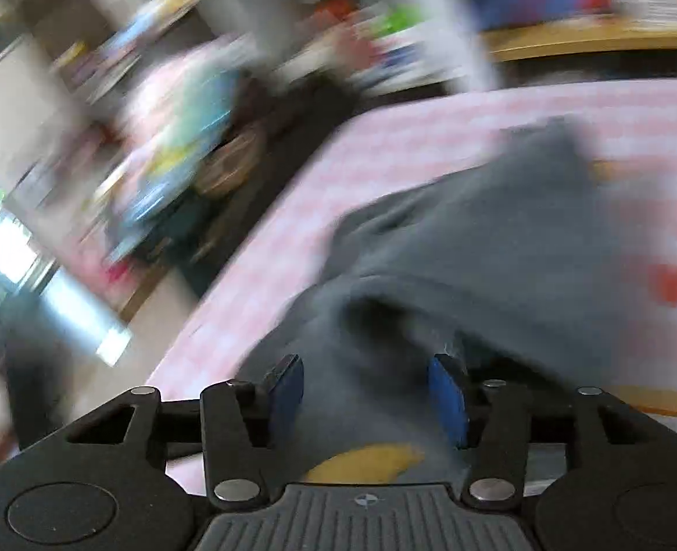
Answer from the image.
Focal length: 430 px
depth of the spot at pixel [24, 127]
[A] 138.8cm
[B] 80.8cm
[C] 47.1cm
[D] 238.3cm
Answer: A
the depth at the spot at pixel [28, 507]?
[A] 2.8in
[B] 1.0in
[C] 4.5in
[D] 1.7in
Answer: D
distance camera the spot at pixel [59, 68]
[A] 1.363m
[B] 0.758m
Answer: A
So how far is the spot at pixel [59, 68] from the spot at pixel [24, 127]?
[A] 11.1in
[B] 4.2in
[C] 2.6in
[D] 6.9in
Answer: A
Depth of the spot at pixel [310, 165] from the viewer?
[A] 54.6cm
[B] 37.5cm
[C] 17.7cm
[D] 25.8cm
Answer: A
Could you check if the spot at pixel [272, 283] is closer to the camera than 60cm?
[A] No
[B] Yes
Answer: B
